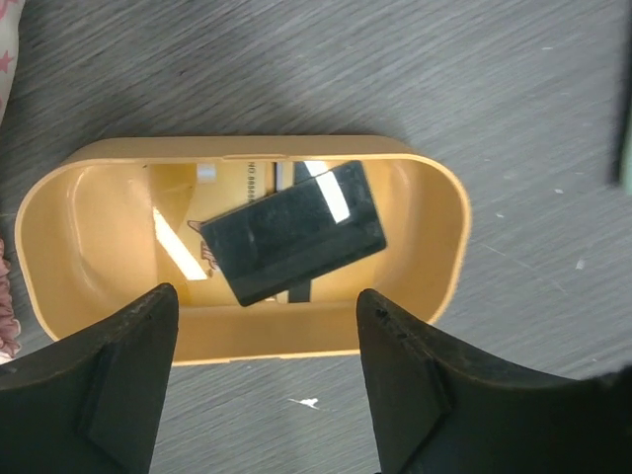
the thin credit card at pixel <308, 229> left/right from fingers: Right by 2 centimeters.
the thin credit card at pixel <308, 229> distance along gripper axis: 6 centimeters.
